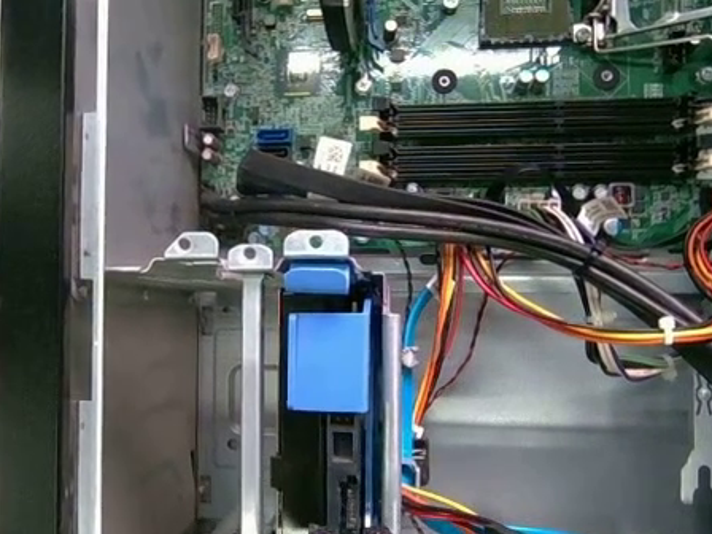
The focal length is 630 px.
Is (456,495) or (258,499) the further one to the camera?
(456,495)

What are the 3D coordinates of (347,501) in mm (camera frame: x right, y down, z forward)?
(-2, 63, 167)

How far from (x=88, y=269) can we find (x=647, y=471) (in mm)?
276

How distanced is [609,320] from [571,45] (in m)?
0.138

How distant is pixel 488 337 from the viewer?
319 millimetres

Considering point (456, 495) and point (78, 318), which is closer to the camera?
point (78, 318)

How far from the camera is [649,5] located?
1.007ft

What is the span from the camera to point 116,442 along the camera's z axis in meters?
0.215

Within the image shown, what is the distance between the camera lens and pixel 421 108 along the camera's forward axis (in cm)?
30.6

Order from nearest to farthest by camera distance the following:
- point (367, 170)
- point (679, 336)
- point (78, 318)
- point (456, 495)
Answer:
1. point (78, 318)
2. point (679, 336)
3. point (367, 170)
4. point (456, 495)

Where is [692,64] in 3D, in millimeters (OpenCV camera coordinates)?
(154, -93, 304)

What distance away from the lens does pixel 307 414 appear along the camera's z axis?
0.550 feet

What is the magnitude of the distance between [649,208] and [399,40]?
142 millimetres

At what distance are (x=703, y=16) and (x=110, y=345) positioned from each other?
282 mm

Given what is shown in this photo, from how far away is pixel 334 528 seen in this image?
6.48 inches

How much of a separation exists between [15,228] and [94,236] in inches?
0.78

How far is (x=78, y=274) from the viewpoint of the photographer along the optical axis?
6.31 inches

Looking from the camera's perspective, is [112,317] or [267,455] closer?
[267,455]

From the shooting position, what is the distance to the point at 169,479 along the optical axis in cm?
26.7

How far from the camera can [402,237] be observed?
9.39 inches

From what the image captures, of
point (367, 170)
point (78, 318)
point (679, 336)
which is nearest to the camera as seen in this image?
point (78, 318)

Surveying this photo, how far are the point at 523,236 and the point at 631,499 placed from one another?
158mm

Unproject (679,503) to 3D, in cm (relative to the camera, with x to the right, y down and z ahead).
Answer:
(15.6, 11.4, 30.5)
